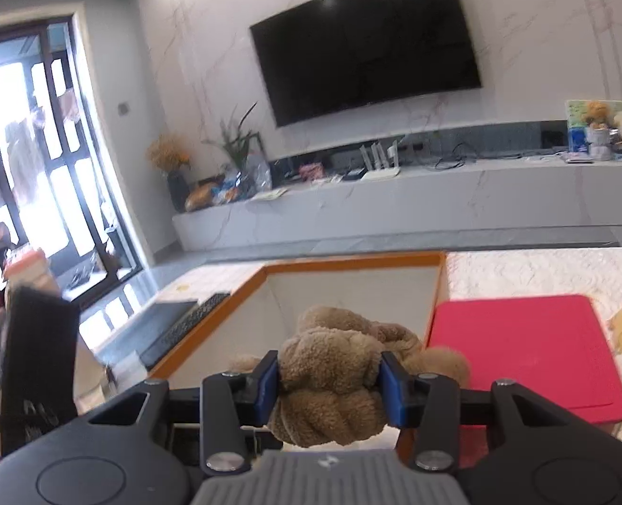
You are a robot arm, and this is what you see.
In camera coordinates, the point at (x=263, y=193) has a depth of 215.6 cm.
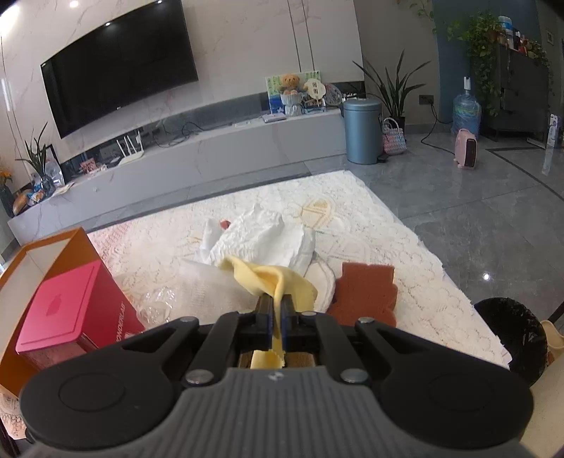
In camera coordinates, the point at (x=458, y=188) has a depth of 116.4 cm.
